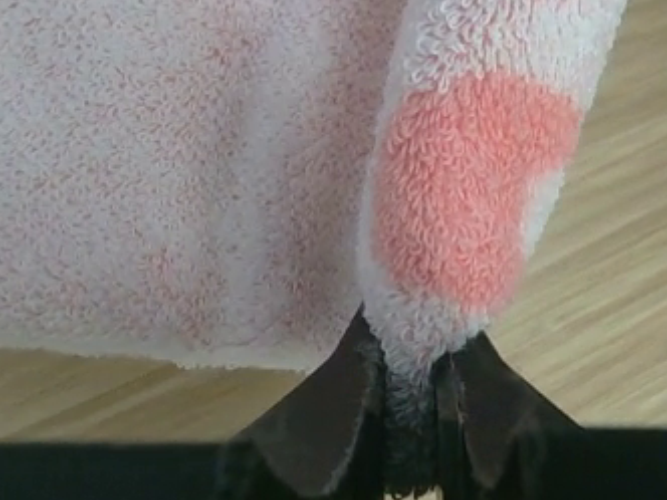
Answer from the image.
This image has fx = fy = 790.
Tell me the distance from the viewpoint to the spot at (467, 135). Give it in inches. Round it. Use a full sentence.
From the viewpoint of this photo, the spot at (467, 135) is 4 in away.
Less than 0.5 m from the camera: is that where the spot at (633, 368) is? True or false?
true
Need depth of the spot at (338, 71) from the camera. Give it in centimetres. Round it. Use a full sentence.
The z-distance from the camera to the spot at (338, 71) is 15 cm.
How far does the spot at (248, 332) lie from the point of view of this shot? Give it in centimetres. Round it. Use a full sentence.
The spot at (248, 332) has a depth from the camera of 16 cm.
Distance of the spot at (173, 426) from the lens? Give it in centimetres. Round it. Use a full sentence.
In this image, the depth of the spot at (173, 426) is roughly 17 cm.
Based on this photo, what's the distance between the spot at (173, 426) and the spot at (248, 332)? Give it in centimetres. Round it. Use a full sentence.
The distance of the spot at (173, 426) from the spot at (248, 332) is about 3 cm.
